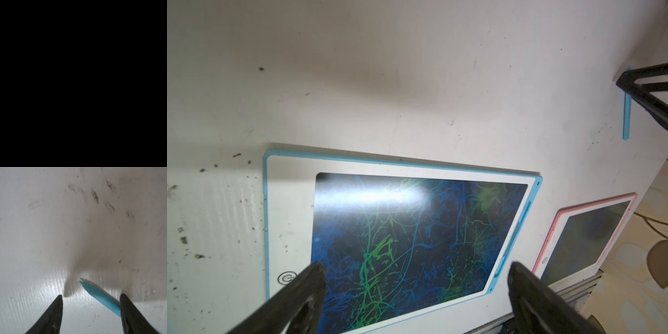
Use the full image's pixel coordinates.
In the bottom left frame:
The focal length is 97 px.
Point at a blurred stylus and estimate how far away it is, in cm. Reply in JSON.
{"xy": [99, 298], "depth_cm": 9.3}
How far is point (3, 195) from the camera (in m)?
0.078
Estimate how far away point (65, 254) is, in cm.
8.7
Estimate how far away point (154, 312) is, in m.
0.095
